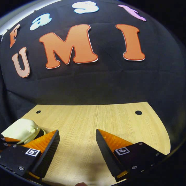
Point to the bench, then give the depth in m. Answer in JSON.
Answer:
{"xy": [90, 121], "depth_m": 0.504}

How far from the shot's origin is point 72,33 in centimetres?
37.8

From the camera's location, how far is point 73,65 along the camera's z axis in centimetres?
49.9

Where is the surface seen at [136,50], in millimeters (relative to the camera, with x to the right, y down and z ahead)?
(287, -297, 402)

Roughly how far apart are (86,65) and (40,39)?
0.43 meters

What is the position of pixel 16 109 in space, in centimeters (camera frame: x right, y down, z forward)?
(-94.7, 24.4, 70.1)

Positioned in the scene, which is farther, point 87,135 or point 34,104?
point 34,104

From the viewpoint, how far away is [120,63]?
46.8cm

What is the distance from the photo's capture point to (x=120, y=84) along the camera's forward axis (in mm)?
549

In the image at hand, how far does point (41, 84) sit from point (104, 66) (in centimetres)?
51.9

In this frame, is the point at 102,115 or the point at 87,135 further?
the point at 102,115

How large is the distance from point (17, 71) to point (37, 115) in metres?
0.53

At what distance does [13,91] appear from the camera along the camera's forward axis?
626 millimetres

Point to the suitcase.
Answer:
(22, 128)

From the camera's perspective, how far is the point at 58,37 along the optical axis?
0.39m

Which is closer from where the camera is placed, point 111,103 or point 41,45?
point 41,45

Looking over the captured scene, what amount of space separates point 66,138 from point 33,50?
744 millimetres

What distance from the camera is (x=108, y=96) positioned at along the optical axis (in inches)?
24.10

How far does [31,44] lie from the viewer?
0.41 m
